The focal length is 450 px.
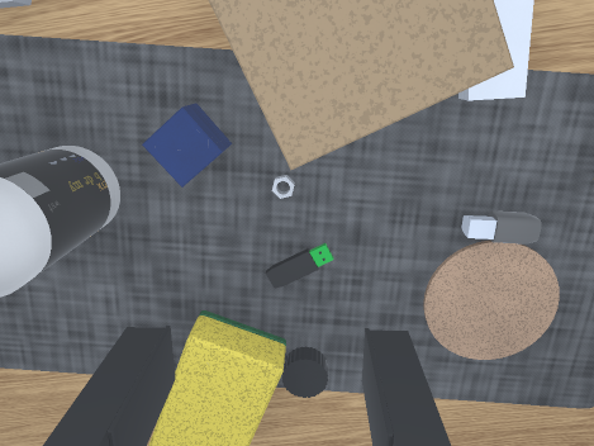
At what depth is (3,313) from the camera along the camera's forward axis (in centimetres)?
33.3

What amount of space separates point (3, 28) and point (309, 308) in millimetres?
257

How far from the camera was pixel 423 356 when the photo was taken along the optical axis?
0.33m

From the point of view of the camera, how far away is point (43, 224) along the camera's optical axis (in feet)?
0.71

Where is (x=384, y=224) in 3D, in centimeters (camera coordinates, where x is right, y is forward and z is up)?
(5.8, 29.8, -0.1)

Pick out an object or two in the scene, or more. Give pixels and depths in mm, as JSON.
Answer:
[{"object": "sponge", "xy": [219, 392], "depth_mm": 302}, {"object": "plug", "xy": [298, 265], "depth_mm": 302}, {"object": "cap", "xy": [305, 373], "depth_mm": 320}, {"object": "block", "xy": [186, 143], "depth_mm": 254}, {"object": "bottle", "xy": [41, 213], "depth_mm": 217}, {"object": "nut", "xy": [283, 193], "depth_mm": 290}]

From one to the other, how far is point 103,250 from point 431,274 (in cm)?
22.4

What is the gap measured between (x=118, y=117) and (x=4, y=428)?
0.901 ft

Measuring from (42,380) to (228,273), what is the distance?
17.5 centimetres

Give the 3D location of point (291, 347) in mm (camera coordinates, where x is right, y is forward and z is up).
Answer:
(-4, 331, -91)

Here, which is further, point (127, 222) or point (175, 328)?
point (175, 328)

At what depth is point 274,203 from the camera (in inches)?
11.68

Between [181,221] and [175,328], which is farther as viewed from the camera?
[175,328]

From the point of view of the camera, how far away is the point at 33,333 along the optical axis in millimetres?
337

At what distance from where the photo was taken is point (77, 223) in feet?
0.81

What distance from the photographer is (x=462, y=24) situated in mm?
170

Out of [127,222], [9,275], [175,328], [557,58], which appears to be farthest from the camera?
[175,328]

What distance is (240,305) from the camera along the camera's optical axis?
32.2 centimetres
